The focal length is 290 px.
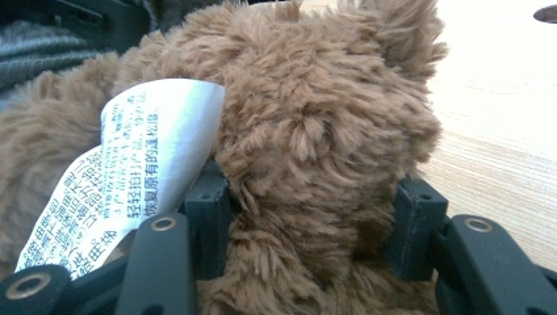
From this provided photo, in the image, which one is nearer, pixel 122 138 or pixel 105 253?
pixel 105 253

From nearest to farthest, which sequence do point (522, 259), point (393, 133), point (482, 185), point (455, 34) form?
1. point (522, 259)
2. point (393, 133)
3. point (482, 185)
4. point (455, 34)

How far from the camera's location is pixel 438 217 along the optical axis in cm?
7.6

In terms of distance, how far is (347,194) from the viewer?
0.278ft

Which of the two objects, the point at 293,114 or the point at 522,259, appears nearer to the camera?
the point at 522,259

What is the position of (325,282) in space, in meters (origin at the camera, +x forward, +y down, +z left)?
(0.090, 0.040, -0.015)

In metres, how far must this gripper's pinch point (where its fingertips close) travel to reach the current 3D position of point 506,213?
0.110

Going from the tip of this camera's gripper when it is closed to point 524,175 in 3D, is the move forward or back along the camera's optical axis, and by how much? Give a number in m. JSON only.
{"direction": "forward", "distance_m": 0.040}

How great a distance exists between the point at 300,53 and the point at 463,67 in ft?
0.721

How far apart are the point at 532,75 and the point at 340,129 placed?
0.222m

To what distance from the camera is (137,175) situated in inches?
3.57

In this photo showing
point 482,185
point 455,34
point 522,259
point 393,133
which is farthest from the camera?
point 455,34

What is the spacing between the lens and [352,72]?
0.088 metres

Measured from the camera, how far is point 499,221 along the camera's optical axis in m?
0.138

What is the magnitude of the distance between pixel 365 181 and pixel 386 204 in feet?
0.036

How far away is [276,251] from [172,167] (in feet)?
0.130

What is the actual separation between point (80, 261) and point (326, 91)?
8.4 cm

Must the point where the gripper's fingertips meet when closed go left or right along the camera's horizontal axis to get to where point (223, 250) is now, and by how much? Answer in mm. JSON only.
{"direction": "left", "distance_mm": 24}

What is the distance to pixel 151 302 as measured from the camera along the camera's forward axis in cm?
4.7

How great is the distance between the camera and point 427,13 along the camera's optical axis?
88mm

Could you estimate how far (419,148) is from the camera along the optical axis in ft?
0.288

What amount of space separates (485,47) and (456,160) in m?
0.155

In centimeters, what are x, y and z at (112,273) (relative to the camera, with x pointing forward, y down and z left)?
(6.1, 2.5, 3.6)

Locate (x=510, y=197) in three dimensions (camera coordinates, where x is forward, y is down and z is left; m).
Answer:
(0.146, 0.021, -0.120)

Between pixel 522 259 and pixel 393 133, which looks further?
pixel 393 133

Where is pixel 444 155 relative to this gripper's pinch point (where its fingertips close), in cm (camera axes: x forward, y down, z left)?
(6.5, -0.8, -9.5)

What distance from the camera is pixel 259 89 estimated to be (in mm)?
89
